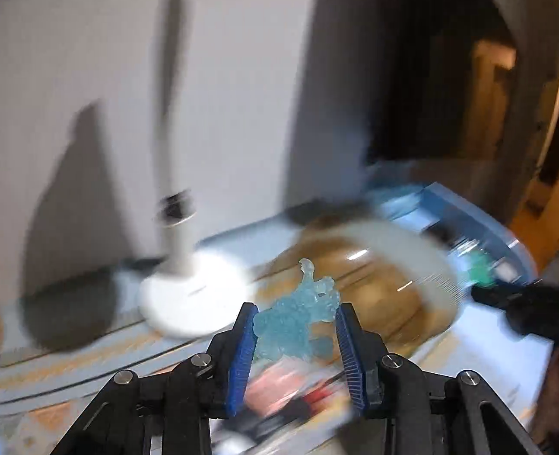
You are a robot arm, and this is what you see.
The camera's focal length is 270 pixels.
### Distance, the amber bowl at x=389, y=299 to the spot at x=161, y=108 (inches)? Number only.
16.1

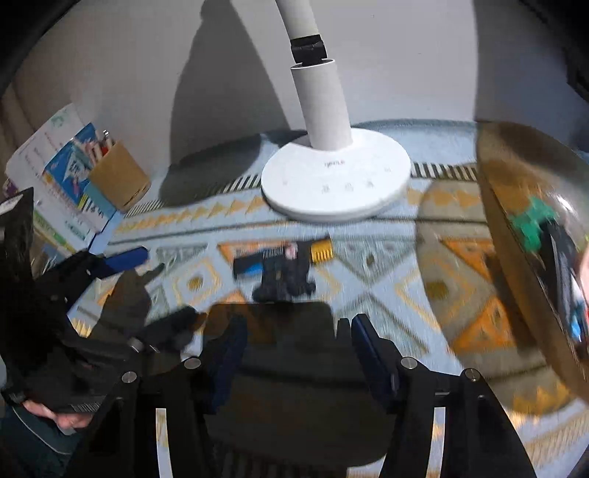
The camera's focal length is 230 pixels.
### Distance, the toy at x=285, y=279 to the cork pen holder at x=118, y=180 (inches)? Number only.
15.3

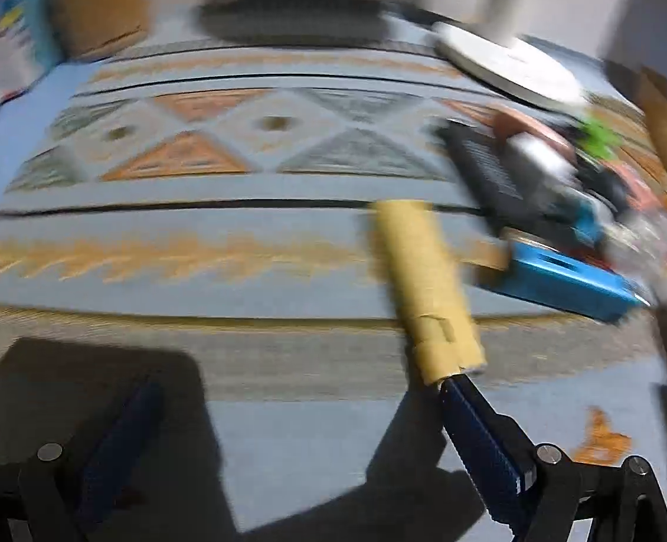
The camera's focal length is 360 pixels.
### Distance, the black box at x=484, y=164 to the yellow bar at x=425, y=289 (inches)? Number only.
3.5

